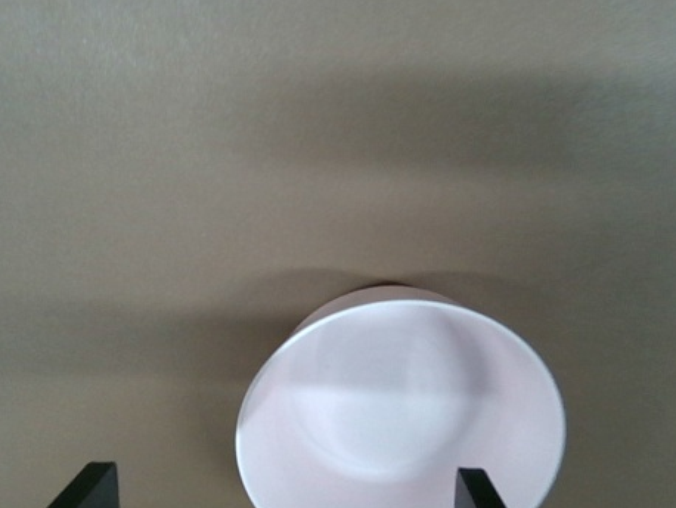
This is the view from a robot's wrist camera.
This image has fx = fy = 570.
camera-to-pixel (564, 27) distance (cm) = 20.5
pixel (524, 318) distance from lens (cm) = 23.8
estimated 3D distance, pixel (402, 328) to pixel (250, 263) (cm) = 6.8
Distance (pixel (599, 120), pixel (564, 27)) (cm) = 3.6
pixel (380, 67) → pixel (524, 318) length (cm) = 11.6
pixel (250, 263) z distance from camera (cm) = 22.7
